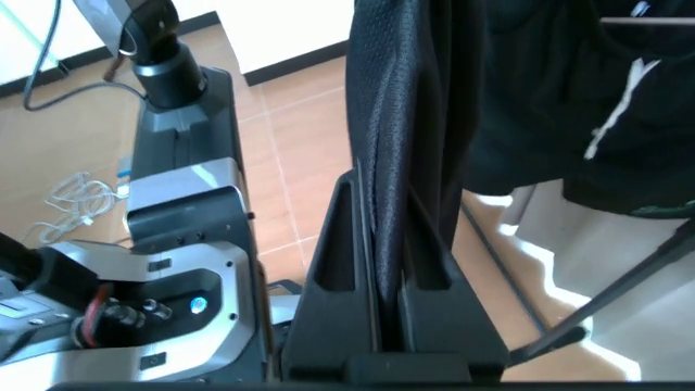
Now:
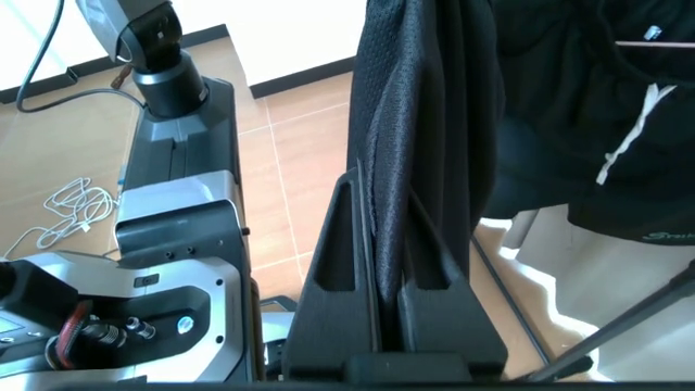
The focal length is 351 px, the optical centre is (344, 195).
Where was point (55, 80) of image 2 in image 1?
[47, 75]
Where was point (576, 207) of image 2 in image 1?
[568, 183]
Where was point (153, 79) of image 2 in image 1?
[154, 71]
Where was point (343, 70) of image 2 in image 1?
[337, 54]
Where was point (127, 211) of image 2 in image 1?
[136, 200]
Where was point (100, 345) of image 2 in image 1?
[121, 326]
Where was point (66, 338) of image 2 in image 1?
[92, 319]
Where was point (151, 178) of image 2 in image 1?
[157, 168]
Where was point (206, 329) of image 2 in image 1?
[219, 308]
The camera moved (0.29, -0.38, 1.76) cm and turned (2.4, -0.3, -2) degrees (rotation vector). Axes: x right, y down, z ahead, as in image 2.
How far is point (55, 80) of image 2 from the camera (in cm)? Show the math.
In image 1: (47, 75)
Lens distortion: small
With the camera's turn undone = (47, 75) rotated by (-2.4, 0.3, 2) degrees = (58, 82)
Shift in x = 58 − 55 = 3 px, too small to triangulate
Depth by eye ≈ 218.5 cm
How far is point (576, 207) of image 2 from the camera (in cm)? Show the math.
In image 1: (568, 183)
Lens distortion: small
With the camera's turn undone = (568, 183) rotated by (-2.4, 0.3, 2) degrees = (571, 206)
Shift in x = 571 − 576 = -5 px, too small to triangulate
Depth by eye ≈ 60.1 cm
